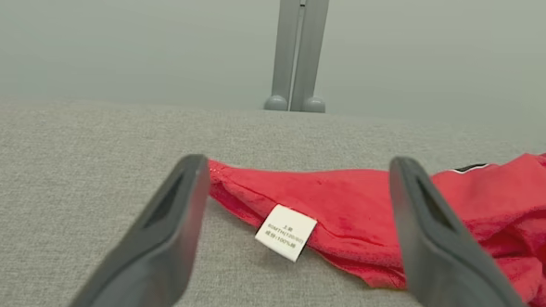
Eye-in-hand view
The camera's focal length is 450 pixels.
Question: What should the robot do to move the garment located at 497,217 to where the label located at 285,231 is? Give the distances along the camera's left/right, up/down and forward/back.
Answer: Left 11.2 cm, then down 0.9 cm, then forward 1.1 cm.

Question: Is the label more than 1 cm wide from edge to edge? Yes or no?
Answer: Yes.

